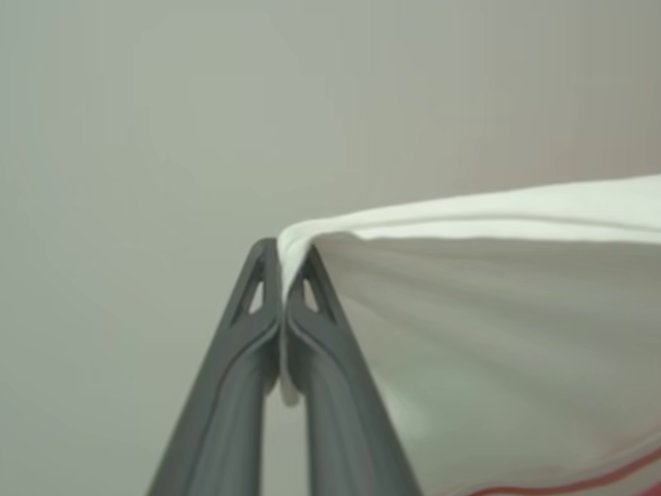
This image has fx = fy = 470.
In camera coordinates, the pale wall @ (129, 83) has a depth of 27.9 centimeters.
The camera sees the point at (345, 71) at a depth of 31.9 centimeters.
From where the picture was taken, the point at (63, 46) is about 26.2 centimeters away.
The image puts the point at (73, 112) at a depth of 27.4 centimeters.
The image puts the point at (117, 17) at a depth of 26.7 centimeters.
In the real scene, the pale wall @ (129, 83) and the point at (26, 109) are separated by 6.7 centimeters, point to point.
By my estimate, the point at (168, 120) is 29.5 centimeters from the camera.
